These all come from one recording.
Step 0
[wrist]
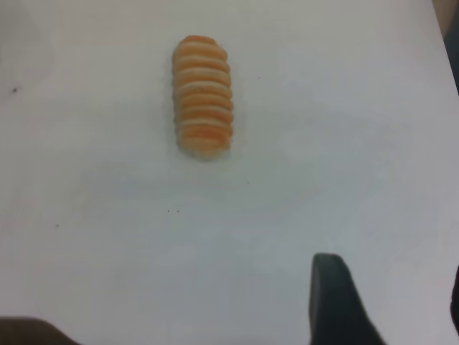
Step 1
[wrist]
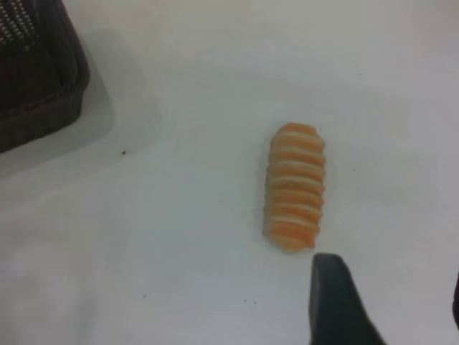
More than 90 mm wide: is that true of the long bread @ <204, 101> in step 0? Nope.
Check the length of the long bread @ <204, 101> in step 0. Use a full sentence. In real life, the long bread @ <204, 101> in step 0 is about 144 mm long.
